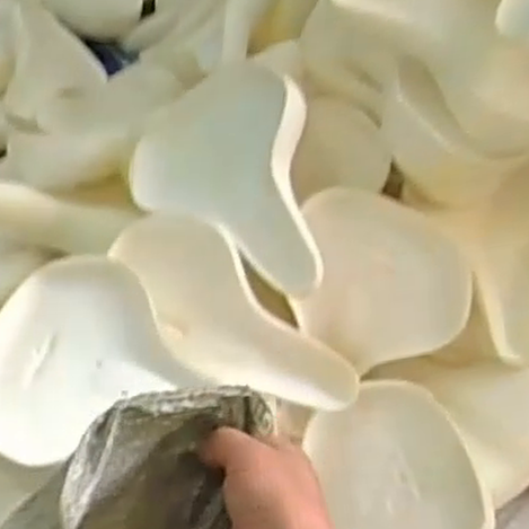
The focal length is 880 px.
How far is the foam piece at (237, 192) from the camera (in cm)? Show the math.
Edges: (270, 65), (271, 287)
Actual span ≈ 21.2 cm
Apparent span = √((271 - 270)² + (287 - 65)²) = 222 px
Distance = focal length · actual span / apparent span = 880 · 21.2 / 222 = 84.0 cm
